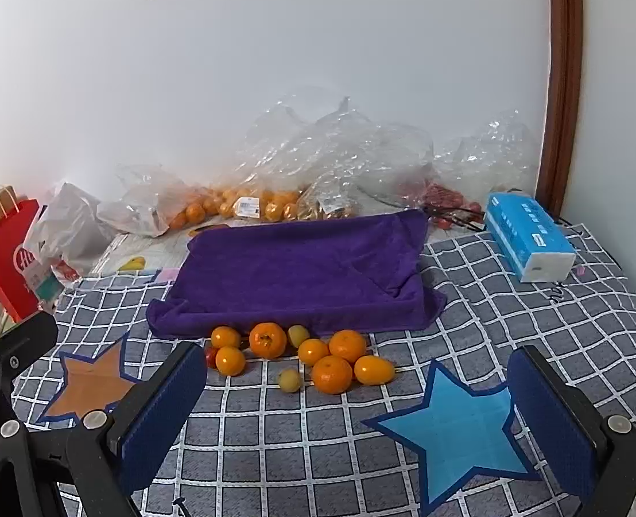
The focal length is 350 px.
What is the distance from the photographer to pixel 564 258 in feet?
1.317

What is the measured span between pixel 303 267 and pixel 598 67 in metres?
0.657

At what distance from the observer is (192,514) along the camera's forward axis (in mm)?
245

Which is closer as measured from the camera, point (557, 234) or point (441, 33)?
point (557, 234)

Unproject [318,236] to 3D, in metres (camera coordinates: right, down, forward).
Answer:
(0.000, -0.035, 0.573)

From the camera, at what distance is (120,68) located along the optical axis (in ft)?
1.947

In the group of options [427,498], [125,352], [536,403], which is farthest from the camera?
[125,352]

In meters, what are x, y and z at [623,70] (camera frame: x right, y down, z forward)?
(0.510, -0.320, 0.366)

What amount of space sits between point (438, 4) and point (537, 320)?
0.572m

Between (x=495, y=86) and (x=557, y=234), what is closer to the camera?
(x=557, y=234)

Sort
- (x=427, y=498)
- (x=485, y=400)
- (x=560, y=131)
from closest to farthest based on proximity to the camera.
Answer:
(x=427, y=498), (x=485, y=400), (x=560, y=131)

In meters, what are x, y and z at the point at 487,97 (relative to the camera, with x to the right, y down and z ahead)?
(0.335, -0.325, 0.601)

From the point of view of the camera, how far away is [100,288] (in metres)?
0.528

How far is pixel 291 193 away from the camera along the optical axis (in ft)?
2.171

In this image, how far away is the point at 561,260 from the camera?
15.87 inches

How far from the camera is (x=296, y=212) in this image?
639 mm

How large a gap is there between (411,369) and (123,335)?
0.384 meters

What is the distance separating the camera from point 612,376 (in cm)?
27.6

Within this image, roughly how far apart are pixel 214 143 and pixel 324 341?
490 mm

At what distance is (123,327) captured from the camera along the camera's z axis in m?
0.458

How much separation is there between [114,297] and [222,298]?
0.209 m

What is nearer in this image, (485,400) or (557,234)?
(485,400)

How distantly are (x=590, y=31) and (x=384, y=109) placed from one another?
462mm
